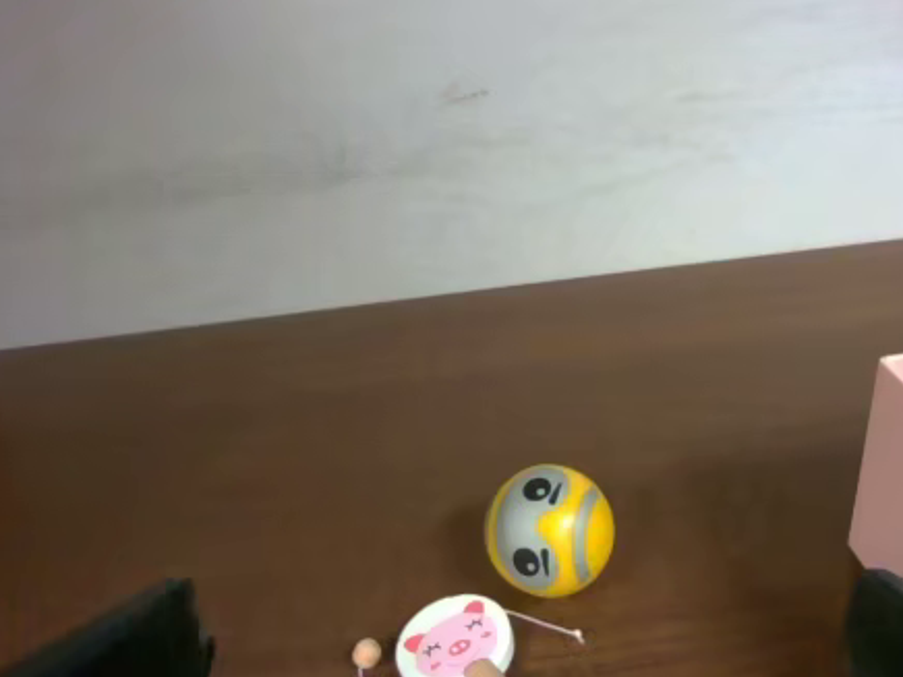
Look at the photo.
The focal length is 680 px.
| width across the yellow face ball | 5.6 cm. |
